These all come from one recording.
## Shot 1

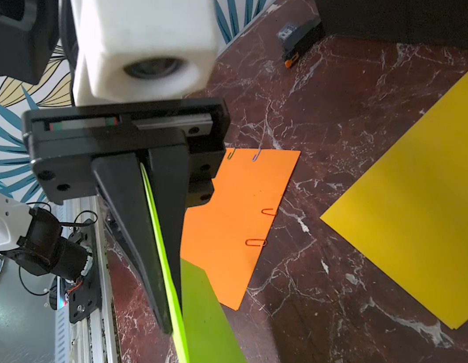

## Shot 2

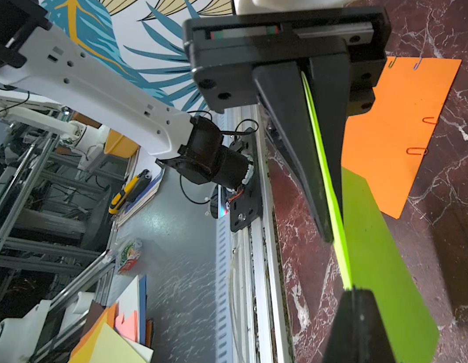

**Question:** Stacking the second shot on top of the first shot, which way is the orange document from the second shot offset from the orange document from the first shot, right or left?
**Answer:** right

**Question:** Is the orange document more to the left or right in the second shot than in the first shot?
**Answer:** right

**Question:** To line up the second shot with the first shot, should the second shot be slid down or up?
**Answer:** down

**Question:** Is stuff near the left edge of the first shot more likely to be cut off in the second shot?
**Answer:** no

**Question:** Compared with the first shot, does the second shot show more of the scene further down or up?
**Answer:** down

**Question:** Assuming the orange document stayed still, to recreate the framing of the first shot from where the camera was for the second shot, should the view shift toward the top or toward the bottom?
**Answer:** toward the top

